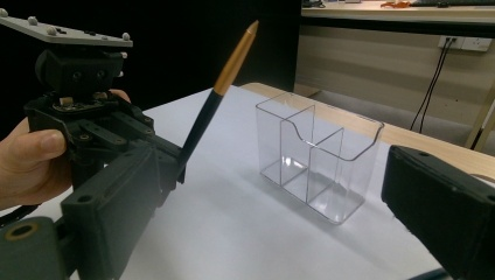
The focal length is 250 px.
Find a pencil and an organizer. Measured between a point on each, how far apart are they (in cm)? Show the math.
Pencil: pixel (229, 72), depth ≈ 12.9 cm
Organizer: pixel (322, 173), depth ≈ 25.0 cm
Offset in the image plane ≈ 10.7 cm
Depth offset = 25.0 − 12.9 = 12.1 cm
Straight-line distance = √(offset in the image plane² + depth offset²) = √(10.7² + 12.1²) = 16.2 cm
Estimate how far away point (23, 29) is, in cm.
16.8
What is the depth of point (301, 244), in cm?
25.0
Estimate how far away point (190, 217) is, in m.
0.29
